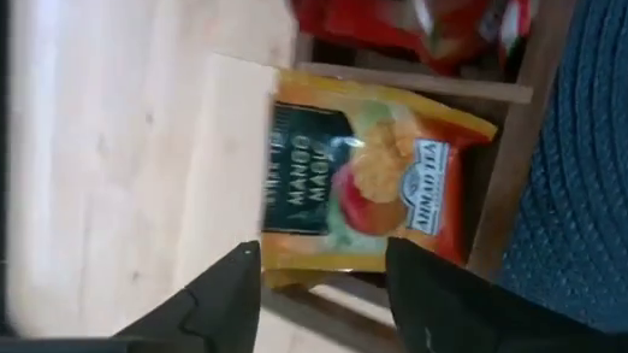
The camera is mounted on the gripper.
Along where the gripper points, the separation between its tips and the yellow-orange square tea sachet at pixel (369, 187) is 17mm.
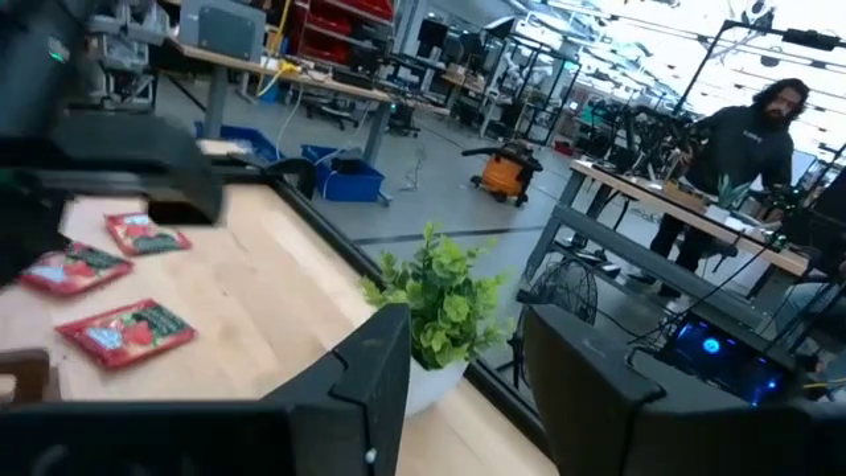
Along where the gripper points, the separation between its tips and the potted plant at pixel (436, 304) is 178mm.
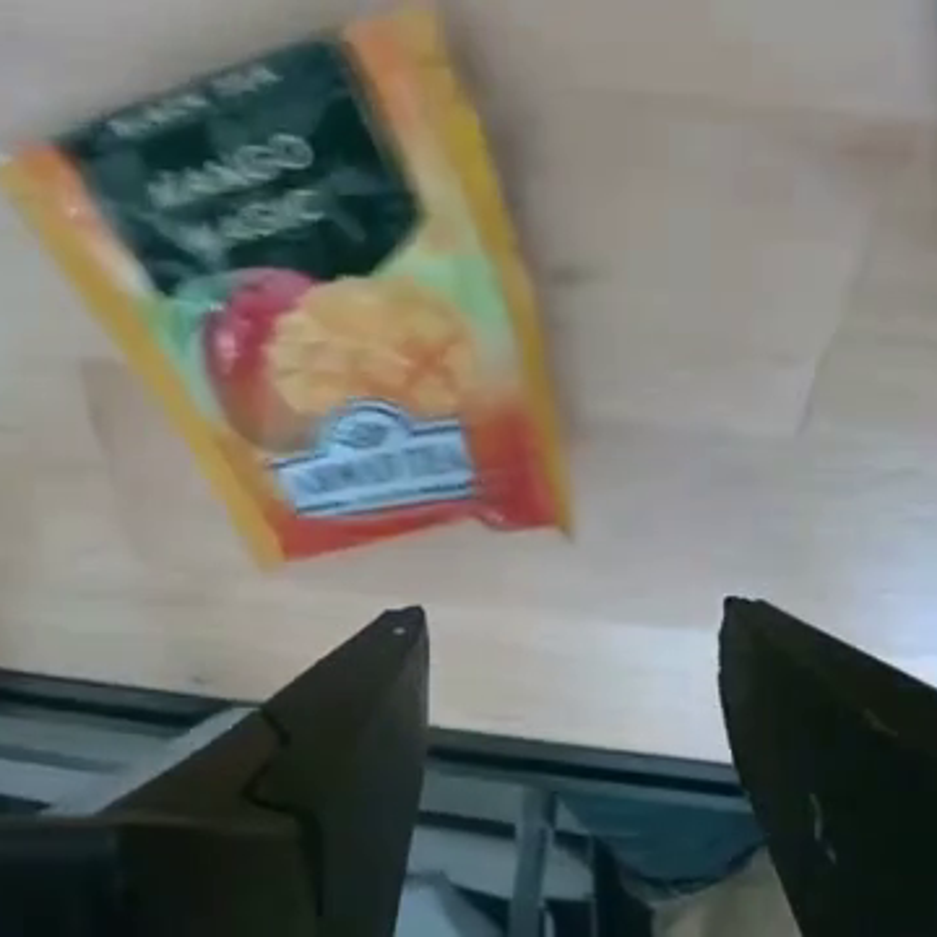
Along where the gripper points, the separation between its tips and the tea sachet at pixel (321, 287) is 17mm.
